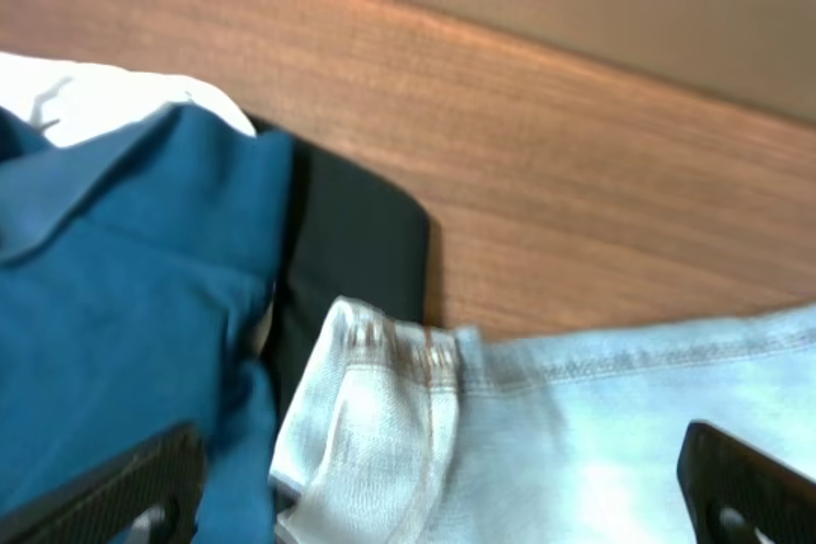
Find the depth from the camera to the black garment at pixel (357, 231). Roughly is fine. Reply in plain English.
Roughly 221 mm from the viewpoint.

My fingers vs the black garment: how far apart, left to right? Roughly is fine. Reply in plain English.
Close to 40 mm left.

